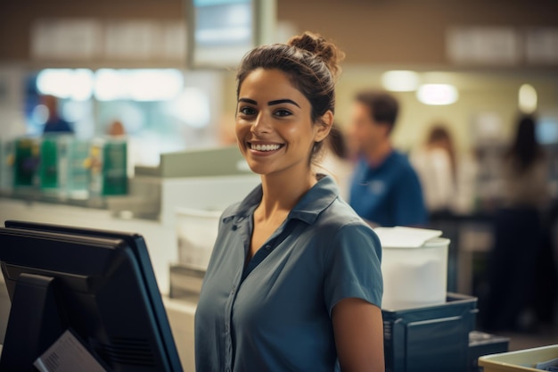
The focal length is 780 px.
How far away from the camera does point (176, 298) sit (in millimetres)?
2539

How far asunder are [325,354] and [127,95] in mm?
7091

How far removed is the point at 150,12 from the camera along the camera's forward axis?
7.43 meters

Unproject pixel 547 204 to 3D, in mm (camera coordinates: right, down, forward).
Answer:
(2100, 146, 6129)

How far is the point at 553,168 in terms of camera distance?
23.8ft

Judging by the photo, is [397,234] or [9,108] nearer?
[397,234]

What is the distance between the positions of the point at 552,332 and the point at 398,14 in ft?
10.1

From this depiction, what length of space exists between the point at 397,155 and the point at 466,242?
9.77 feet

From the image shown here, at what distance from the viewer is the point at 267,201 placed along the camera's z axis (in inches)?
73.2

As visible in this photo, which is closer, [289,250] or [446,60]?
[289,250]

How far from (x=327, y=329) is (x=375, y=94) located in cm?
266

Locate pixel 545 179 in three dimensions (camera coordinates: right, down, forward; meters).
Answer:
(2.01, -0.05, 5.91)

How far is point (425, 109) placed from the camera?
8578mm

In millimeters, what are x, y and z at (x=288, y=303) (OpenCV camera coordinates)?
(19, 243, 1618)

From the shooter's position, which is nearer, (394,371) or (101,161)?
(394,371)

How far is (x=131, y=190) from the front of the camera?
9.95ft

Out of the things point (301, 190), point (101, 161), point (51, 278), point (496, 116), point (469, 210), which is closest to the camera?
point (51, 278)

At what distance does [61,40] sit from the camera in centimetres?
757

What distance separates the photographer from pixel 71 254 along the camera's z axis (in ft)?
4.73

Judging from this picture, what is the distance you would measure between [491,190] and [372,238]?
5.82 metres

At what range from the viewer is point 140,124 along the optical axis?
8.93 metres

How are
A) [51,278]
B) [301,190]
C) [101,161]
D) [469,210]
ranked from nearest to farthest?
[51,278], [301,190], [101,161], [469,210]

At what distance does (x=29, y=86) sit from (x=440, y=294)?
7249mm
